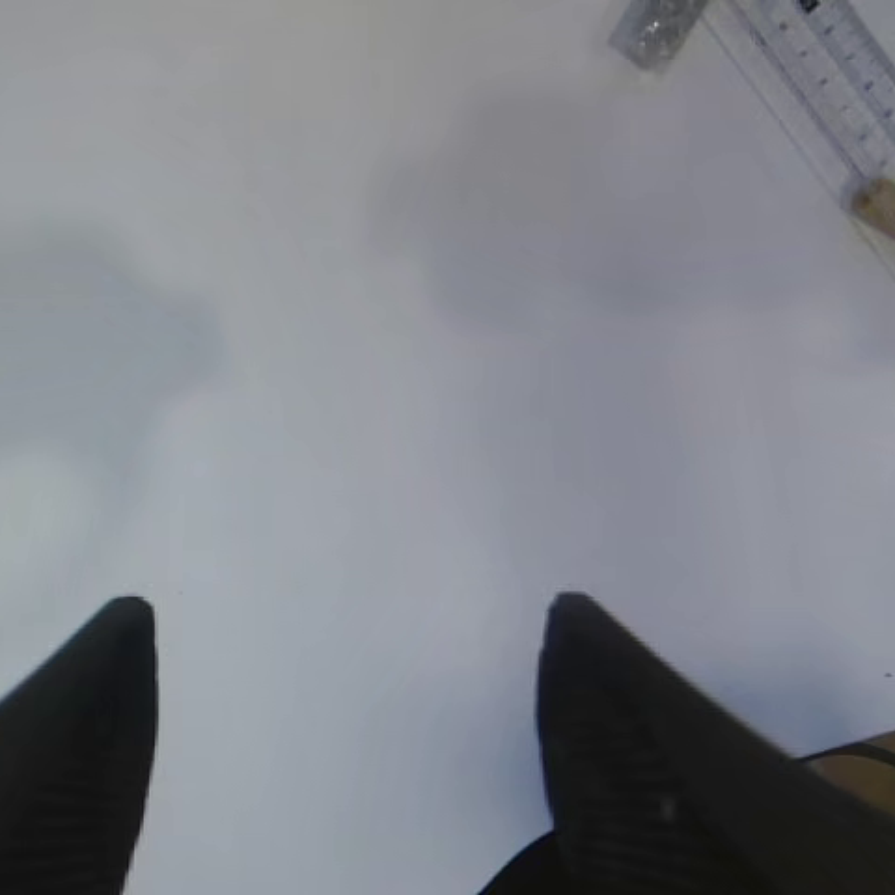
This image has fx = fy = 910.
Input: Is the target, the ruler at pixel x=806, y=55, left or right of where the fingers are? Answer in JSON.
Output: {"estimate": "right"}
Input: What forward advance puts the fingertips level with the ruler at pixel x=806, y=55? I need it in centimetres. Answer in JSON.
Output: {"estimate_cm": 20.2}
